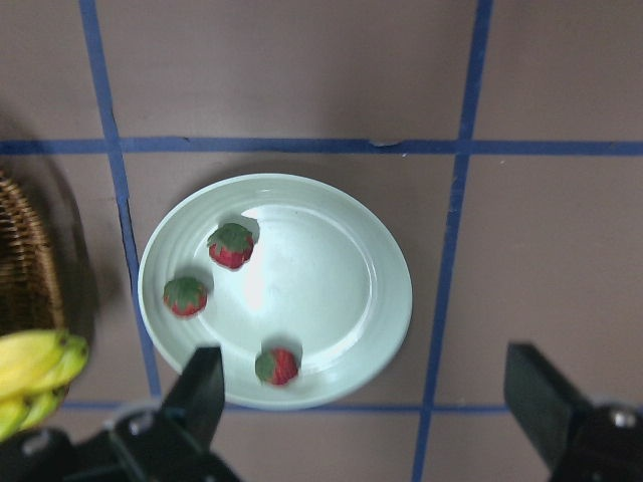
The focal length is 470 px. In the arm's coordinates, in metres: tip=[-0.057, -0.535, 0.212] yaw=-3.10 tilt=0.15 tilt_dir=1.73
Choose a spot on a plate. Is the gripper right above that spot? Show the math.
Plate: pixel (323, 286)
Where the gripper would land: (347, 210)
Offset right in the picture ≈ -0.018 m
Offset up in the picture ≈ -0.065 m
Picture right, in the arm's axes = (cos(yaw), sin(yaw)) = (cos(-3.10), sin(-3.10)) = (-0.999, -0.042)
Picture up, in the arm's axes = (-sin(yaw), cos(yaw)) = (0.042, -0.999)
Move = offset right × picture right + offset up × picture up = -0.018 × (-0.999, -0.042) + (-0.065) × (0.042, -0.999) = (0.015, 0.066) m
Target = tip + move = (-0.057, -0.535) + (0.015, 0.066) = (-0.042, -0.469) m
Distance to move = √(0.015² + 0.066²) = 0.068 m
Lined up (within 0.02 m)? 0.068 ≥ 0.02, so no
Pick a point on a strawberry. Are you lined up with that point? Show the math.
Strawberry: pixel (231, 243)
Where the gripper would land: (347, 210)
Offset right in the picture ≈ -0.078 m
Offset up in the picture ≈ -0.019 m
Picture right, in the arm's axes = (cos(yaw), sin(yaw)) = (cos(-3.10), sin(-3.10)) = (-0.999, -0.042)
Picture up, in the arm's axes = (-sin(yaw), cos(yaw)) = (0.042, -0.999)
Move = offset right × picture right + offset up × picture up = -0.078 × (-0.999, -0.042) + (-0.019) × (0.042, -0.999) = (0.077, 0.022) m
Target = tip + move = (-0.057, -0.535) + (0.077, 0.022) = (0.020, -0.513) m
Distance to move = √(0.077² + 0.022²) = 0.080 m
Lined up (within 0.02 m)? 0.080 ≥ 0.02, so no
